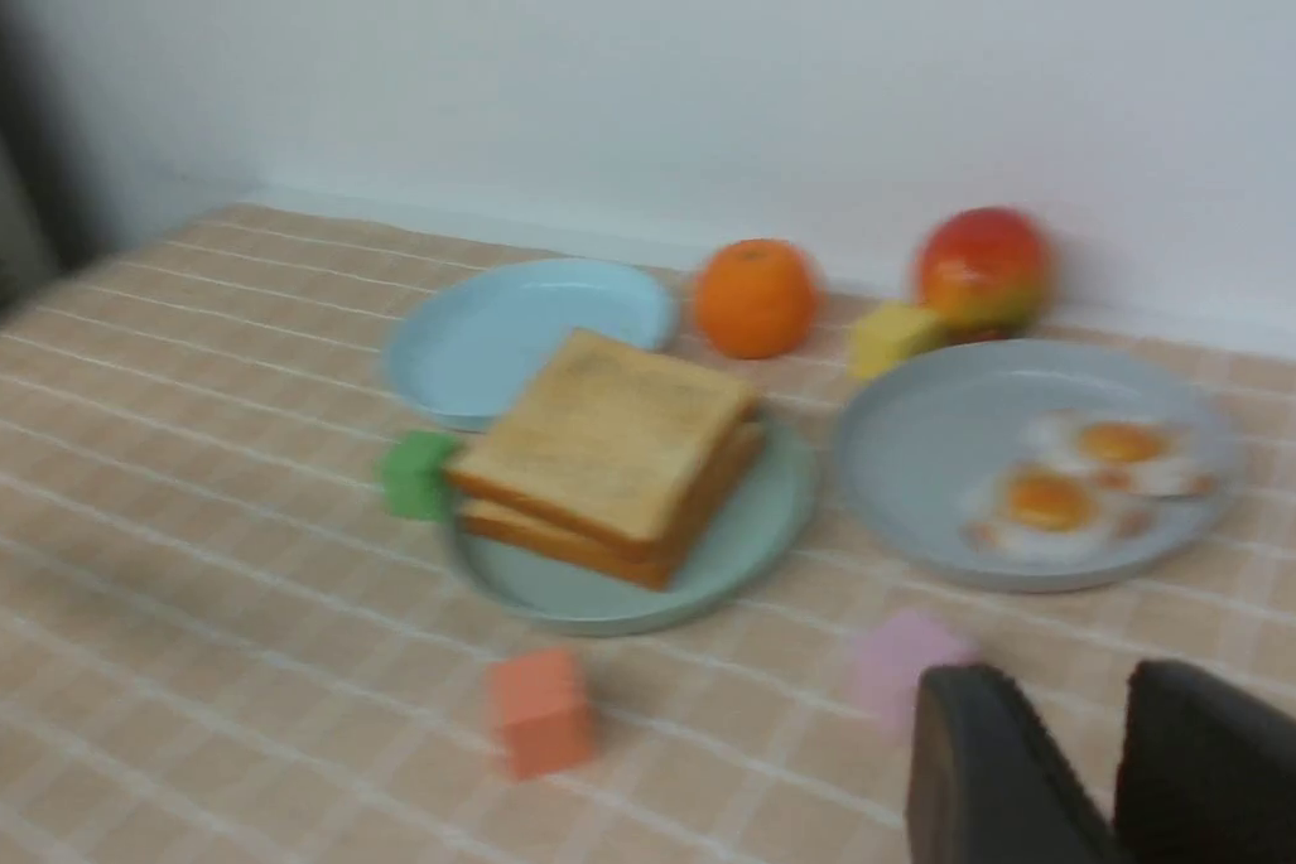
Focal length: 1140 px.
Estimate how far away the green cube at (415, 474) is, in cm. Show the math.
True size ≈ 4.8 cm
Edge pixels: (407, 518), (424, 431)
Size in the image = √((424 − 407)² + (518 − 431)²) = 89 px
Depth = focal length × true size / size in the image = 1140 × 4.8 / 89 = 61.5 cm
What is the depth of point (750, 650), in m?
0.509
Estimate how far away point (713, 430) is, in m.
0.566
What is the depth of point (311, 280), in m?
0.882
